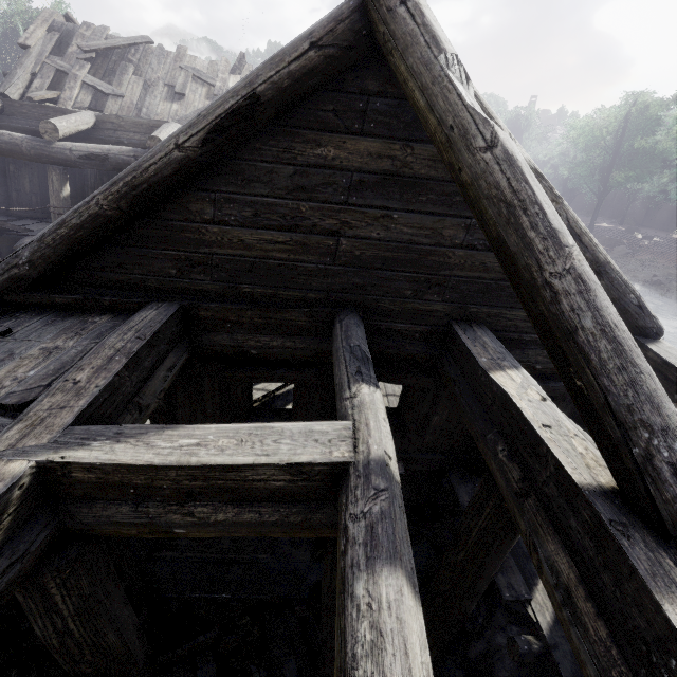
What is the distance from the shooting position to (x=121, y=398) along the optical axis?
9.92 feet

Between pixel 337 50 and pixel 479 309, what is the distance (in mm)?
3263

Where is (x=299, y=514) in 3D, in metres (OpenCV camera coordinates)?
(-0.27, 1.24, 2.38)

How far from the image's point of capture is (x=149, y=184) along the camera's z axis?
11.7ft

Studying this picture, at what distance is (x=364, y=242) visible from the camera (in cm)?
411

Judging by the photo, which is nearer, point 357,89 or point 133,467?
point 133,467

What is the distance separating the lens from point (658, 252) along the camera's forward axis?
92.7ft

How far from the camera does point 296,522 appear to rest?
2393mm

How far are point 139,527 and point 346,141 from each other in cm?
394

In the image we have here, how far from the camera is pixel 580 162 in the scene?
108 feet

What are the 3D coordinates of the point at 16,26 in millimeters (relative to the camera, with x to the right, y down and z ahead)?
(-20845, -20161, 21906)

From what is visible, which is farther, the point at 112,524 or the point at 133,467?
the point at 112,524

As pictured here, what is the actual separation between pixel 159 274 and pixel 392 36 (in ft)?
11.5

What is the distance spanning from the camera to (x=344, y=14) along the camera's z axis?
9.82 ft

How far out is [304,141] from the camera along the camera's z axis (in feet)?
11.9

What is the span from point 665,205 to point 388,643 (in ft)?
191

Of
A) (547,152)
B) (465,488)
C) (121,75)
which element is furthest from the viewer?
(547,152)

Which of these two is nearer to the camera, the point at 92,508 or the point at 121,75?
the point at 92,508

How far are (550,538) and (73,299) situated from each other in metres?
5.44

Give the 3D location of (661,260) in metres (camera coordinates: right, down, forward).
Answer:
(25.55, -6.15, 26.77)

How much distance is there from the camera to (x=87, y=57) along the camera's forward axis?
36.2ft

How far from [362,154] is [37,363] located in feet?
12.6

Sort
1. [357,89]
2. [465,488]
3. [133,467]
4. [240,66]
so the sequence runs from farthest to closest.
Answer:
[240,66] → [465,488] → [357,89] → [133,467]
